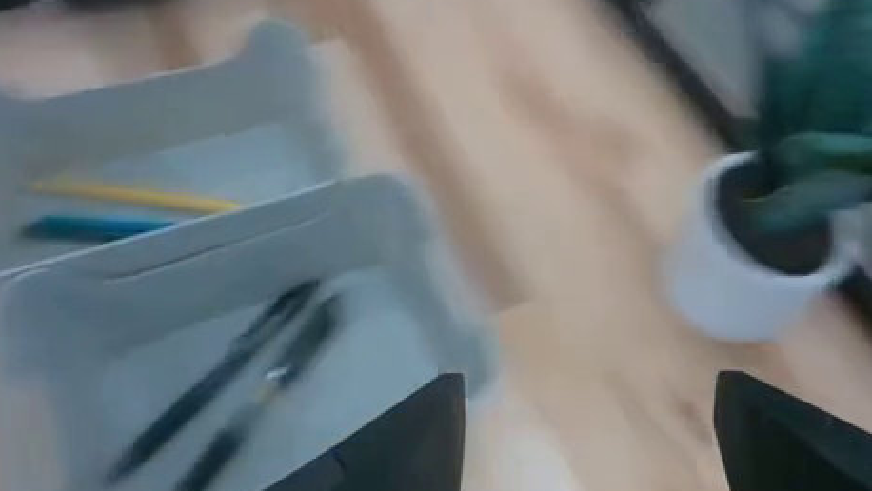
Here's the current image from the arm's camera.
Q: The blue pencil near (88, 227) should sit in the middle of the final image. Adding canvas is not allowed, only trimming: which side, left or right?
[a] right [b] left
A: [a]
Q: If the gripper sweeps from the far right of the camera view to the far left, does it pass the yellow pencil near (136, 193) before or after passing its current position?
[a] after [b] before
A: [a]
